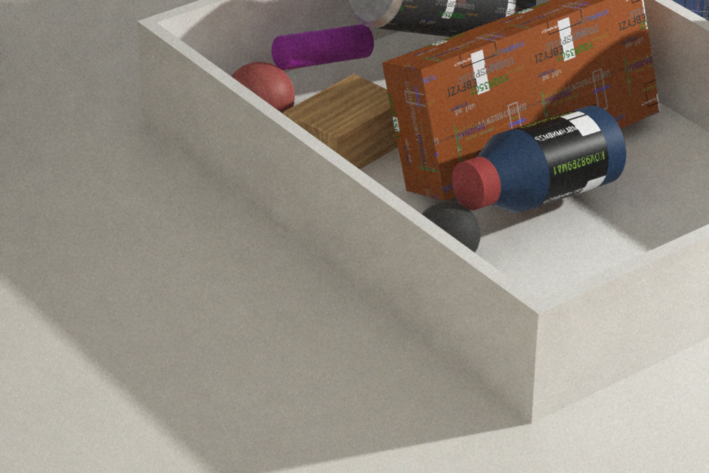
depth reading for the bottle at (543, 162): 1.42 m.
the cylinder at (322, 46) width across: 0.02 m.
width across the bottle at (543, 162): 0.05 m.
